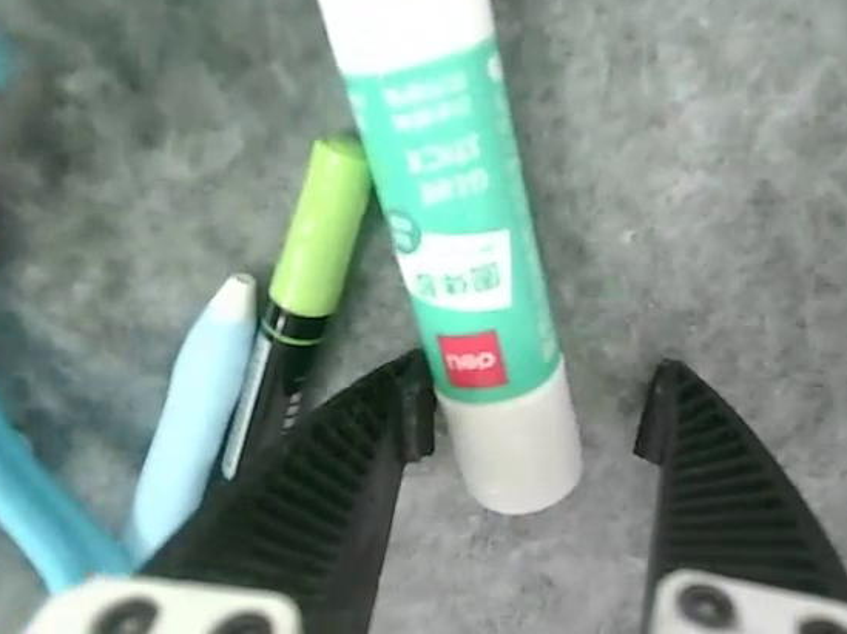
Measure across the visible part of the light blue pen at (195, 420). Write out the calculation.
Real span: about 1.0 cm
Edge pixels: (163, 410), (226, 430)
Apparent span = sqrt((226 - 163)^2 + (430 - 410)^2) = 66 px
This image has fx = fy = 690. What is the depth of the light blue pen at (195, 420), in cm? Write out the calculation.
Depth = focal length * real span / apparent span = 690 * 1.0 / 66 = 10.5 cm
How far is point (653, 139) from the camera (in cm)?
10.3
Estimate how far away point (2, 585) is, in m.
0.134
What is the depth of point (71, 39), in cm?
9.4
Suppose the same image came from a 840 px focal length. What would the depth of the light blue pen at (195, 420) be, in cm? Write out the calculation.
Depth = focal length * real span / apparent span = 840 * 1.0 / 66 = 12.7 cm
